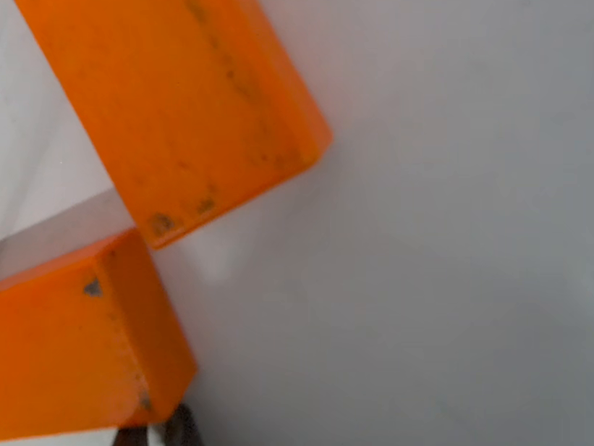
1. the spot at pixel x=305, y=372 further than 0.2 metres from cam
no
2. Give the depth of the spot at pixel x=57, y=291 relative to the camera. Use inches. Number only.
3.0
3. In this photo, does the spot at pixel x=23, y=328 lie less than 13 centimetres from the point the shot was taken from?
yes
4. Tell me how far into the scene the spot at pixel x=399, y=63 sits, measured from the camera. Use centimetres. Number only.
7.0
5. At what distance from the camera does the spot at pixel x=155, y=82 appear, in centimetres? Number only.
6.2
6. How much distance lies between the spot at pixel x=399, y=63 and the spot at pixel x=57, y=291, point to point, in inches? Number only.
2.4
